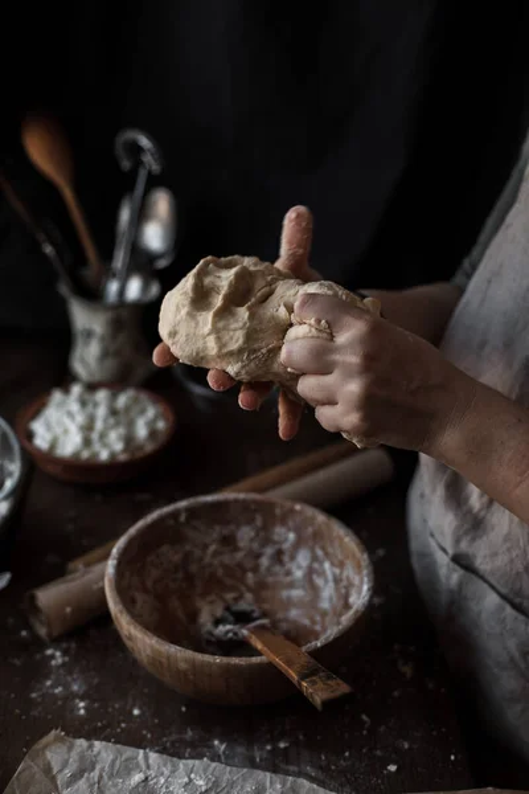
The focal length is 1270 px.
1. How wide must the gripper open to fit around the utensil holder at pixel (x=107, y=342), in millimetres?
I'd say 110 mm.
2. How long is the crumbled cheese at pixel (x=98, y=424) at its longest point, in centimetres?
I'd guess 14.3 cm.
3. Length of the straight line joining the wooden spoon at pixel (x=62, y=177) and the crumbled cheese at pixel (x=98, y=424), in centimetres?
About 30.8 cm apart.
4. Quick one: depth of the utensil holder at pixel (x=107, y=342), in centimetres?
Looks like 146.6 cm.
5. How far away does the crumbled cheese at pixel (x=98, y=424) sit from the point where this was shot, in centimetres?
I'd say 133.5 cm.
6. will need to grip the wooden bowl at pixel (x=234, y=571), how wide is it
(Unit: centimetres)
22.9 cm, roughly.
